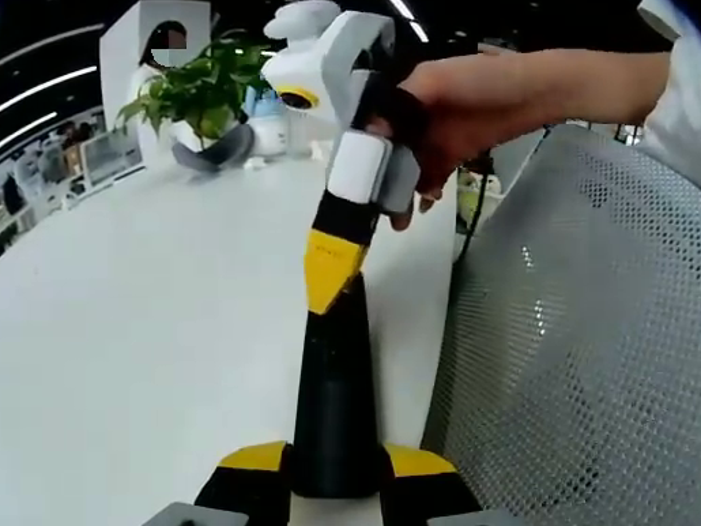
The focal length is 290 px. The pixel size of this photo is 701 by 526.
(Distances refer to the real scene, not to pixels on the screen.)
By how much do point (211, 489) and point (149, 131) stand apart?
3.179ft

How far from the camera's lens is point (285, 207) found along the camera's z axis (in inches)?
13.57

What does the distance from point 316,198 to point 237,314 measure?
0.219 m

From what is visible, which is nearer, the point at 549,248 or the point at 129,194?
the point at 549,248

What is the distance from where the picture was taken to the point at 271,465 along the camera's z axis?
76 millimetres

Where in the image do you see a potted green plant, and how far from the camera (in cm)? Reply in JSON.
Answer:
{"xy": [200, 86], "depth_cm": 44.8}

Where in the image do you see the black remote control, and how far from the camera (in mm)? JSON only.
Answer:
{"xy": [336, 399], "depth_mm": 118}

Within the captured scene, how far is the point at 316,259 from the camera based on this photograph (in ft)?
0.488

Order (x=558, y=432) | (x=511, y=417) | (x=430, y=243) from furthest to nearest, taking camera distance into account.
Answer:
(x=430, y=243)
(x=511, y=417)
(x=558, y=432)

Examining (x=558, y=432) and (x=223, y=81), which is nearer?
(x=558, y=432)

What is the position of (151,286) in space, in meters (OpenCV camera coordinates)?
(-0.180, 0.016, 0.216)

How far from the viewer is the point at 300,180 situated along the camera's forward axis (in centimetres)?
43.9

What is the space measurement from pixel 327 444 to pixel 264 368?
0.216 ft

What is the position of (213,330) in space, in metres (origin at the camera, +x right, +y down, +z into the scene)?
(-0.093, 0.044, 0.175)

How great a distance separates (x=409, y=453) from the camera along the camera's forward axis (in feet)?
0.292

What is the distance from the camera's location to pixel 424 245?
0.887 ft

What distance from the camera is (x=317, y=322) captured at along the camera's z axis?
15.8cm

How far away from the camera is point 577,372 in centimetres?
8.9

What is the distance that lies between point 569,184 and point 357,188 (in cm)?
13.2
